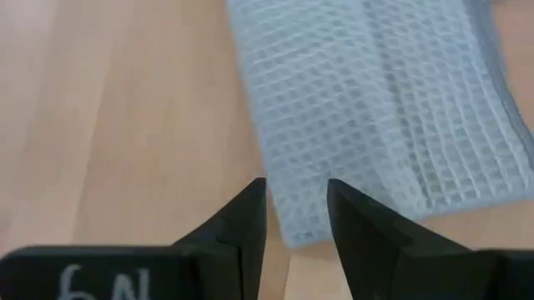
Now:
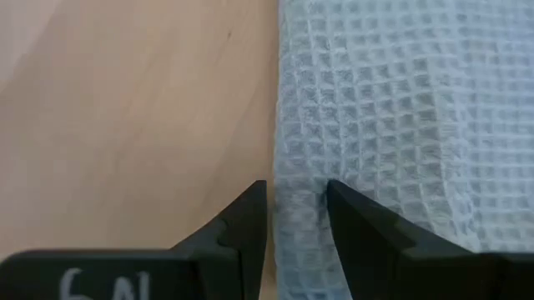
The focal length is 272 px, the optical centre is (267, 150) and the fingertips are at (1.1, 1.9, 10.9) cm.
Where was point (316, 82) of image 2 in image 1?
[270, 92]
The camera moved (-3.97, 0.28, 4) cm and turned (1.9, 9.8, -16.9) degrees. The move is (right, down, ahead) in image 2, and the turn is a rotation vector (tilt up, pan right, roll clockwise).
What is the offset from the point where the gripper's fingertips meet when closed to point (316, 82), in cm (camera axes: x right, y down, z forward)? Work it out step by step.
In image 1: (270, 92)
Lens distortion: small
Without the rotation = (270, 92) rotated by (-1.9, -9.8, 16.9) degrees = (239, 97)
Parallax in x = 239 - 316 = -77 px
Pixels from centre = 239 - 267 = -28 px
Depth = (focal length * move right - pixels from centre * move ahead) / parallax = (272 * (-3.97) - (-28) * 4) / (-77) = (-1079.84 - (-112)) / (-77) = -967.84 / (-77) = 12.6 cm
Right of the camera = (x - centre x) * depth / focal length = (316 - 267) * 12.6 / 272 = 2.3 cm
Down from the camera = (y - centre y) * depth / focal length = (82 - 150) * 12.6 / 272 = -3.1 cm
From the fingertips = (right, down, depth) - fingertips = (2.3, -3.1, 12.6) - (1.1, 1.9, 10.9) = (1.2, -5.0, 1.7) cm
Would the fingertips close on that exact spot? no
